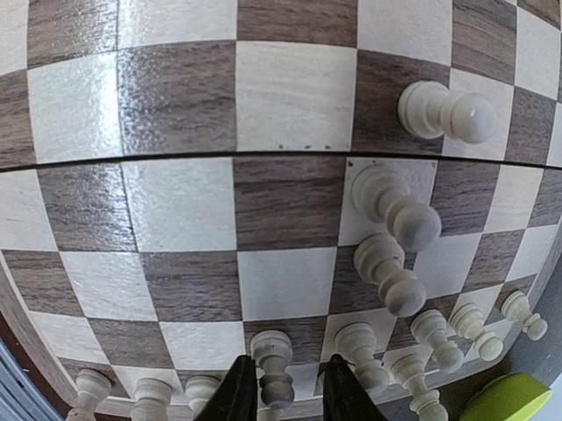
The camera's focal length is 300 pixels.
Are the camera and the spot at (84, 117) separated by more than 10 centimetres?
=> No
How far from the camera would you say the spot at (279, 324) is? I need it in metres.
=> 0.102 metres
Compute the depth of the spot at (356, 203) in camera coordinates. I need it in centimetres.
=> 8.3 centimetres
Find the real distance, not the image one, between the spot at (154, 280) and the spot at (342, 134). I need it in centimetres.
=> 7.2 centimetres
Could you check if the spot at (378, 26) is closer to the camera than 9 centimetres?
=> Yes
